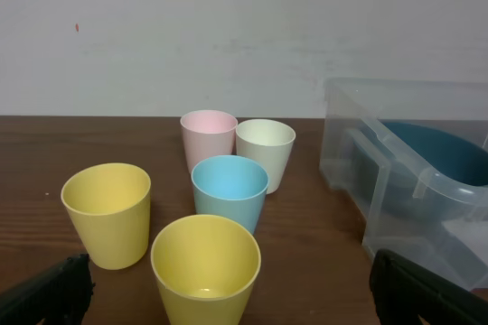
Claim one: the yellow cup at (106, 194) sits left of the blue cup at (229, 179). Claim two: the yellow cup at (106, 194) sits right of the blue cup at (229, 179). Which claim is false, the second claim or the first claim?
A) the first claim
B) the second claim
B
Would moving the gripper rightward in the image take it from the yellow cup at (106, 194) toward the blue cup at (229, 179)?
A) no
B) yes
B
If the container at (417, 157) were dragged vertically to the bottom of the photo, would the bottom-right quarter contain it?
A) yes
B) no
A
